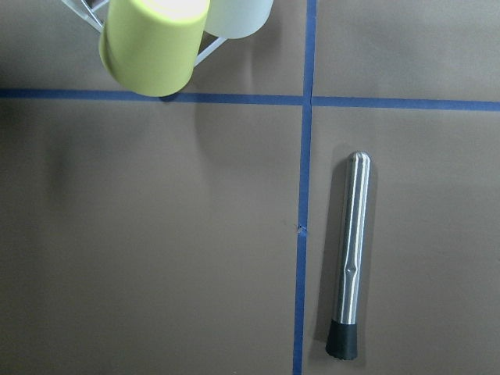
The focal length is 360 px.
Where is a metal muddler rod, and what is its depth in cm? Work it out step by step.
Location: (349, 258)
Endpoints: (340, 358), (363, 152)
Apparent size = √((363 − 340)² + (358 − 152)²) = 207 px
True size ≈ 20.7 cm
Depth = focal length × true size ÷ apparent size = 360 × 20.7 ÷ 207 = 36.0 cm
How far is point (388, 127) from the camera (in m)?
0.374
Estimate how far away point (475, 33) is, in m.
0.366
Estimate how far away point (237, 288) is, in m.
0.388
